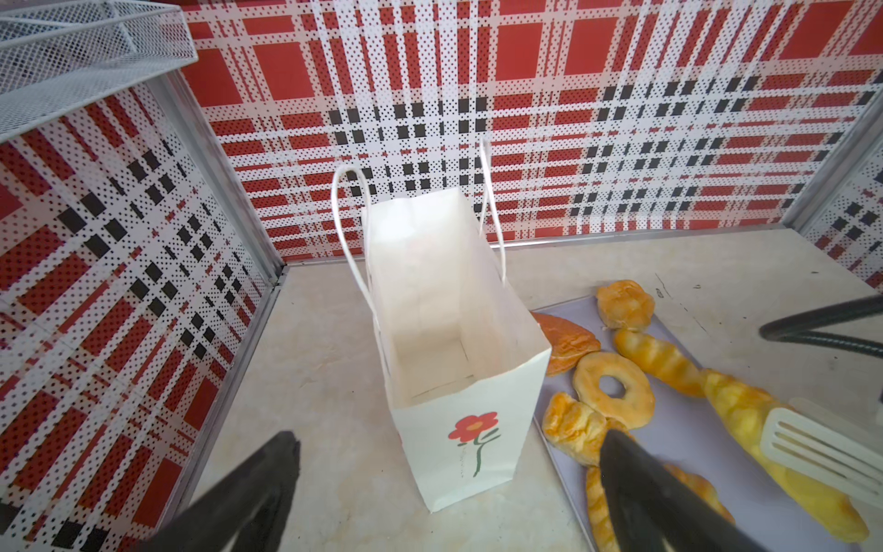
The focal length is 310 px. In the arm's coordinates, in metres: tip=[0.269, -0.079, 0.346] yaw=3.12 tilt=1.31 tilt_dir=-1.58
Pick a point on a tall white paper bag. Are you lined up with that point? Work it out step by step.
Tall white paper bag: at (430, 282)
Going straight down, the gripper lands: below the picture
Error right in the picture ≈ -0.028 m
Error up in the picture ≈ 0.272 m
Picture right, in the arm's axes = (cos(yaw), sin(yaw)) = (cos(3.12), sin(3.12)) = (-1.000, 0.022)
Picture up, in the arm's axes = (-sin(yaw), cos(yaw)) = (-0.022, -1.000)
Move = error right * picture right + error up * picture up = -0.028 * (-1.000, 0.022) + 0.272 * (-0.022, -1.000) = (0.022, -0.273) m
Target = tip + move = (0.269, -0.079) + (0.022, -0.273) = (0.291, -0.352) m
Length of the move = sqrt(0.022^2 + (-0.273)^2) = 0.274 m
Lined up (within 0.02 m)? 0.274 >= 0.02, so no
